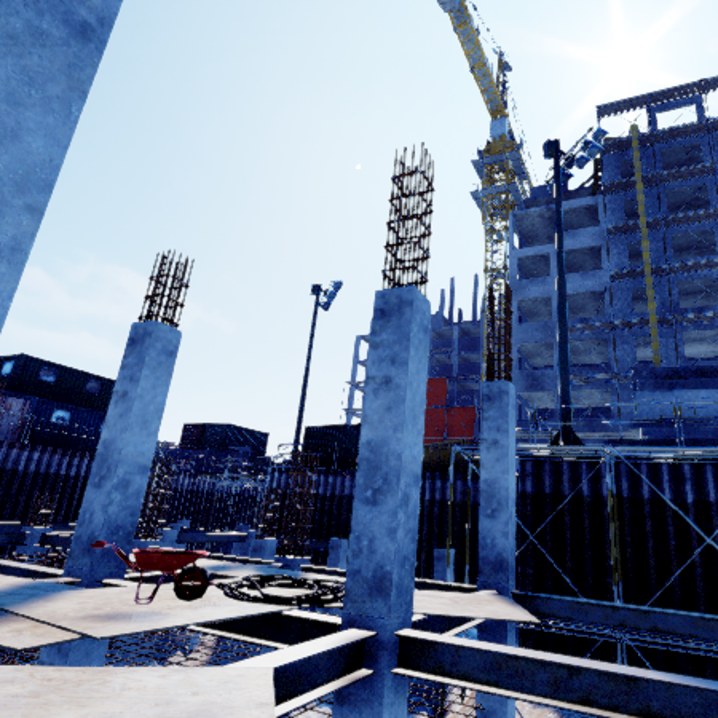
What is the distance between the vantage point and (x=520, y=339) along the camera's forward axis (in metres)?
40.2

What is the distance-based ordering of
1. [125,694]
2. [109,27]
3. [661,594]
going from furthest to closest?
1. [661,594]
2. [125,694]
3. [109,27]

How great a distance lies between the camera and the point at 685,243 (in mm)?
38045

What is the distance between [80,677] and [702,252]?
4787 centimetres

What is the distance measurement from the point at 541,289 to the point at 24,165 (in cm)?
4170

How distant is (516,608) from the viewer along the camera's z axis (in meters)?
7.71

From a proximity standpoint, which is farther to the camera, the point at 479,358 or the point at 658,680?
the point at 479,358

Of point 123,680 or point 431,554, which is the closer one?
point 123,680

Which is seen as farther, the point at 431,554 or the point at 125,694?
the point at 431,554

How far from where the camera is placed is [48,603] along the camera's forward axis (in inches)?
233

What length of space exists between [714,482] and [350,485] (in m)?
17.4

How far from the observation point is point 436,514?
23.6 meters

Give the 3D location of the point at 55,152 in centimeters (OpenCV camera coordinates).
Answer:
(-159, -111, 287)

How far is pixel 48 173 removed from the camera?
2.84 metres

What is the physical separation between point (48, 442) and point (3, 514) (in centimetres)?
503

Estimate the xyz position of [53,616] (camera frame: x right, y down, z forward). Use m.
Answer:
(-2.83, 2.42, 5.33)

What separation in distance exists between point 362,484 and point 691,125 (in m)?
44.5

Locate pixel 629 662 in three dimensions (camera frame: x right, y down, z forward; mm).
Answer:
(6566, 7281, 11997)

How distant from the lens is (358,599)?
595cm

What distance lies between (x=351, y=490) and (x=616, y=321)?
22.9m

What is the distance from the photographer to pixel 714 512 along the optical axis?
38.6ft

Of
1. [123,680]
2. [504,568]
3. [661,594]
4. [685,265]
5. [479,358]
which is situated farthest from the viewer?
[479,358]

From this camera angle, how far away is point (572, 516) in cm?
1349
